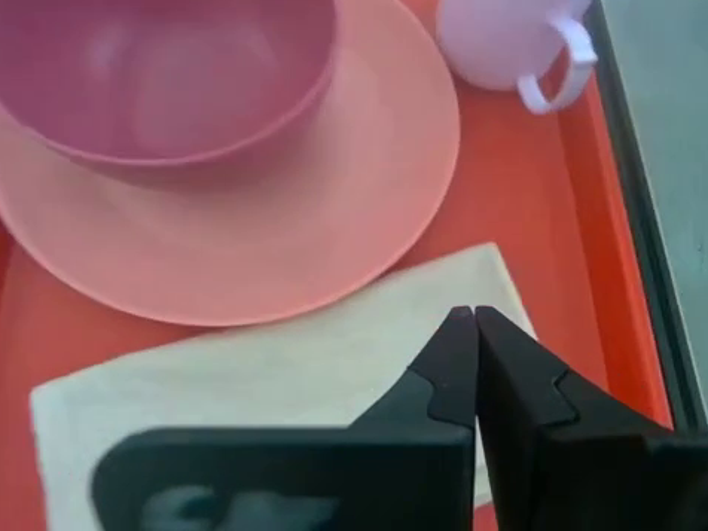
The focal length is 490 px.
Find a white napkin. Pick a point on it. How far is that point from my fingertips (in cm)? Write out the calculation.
Where the fingertips would meet: pixel (472, 343), depth ≈ 10.9 cm
White napkin: pixel (299, 372), depth ≈ 23.7 cm
Forward = object depth - fingertip depth = 23.7 - 10.9 = 12.8 cm
Right of the fingertips ≈ -7.2 cm
Down from the fingertips ≈ 3.6 cm
Straight-line distance = √(forward² + right² + down²) = √(12.8² + (-7.2)² + 3.6²) = 15.1 cm
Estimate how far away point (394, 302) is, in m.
0.27
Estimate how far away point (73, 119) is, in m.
0.22
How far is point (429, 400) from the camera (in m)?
0.07
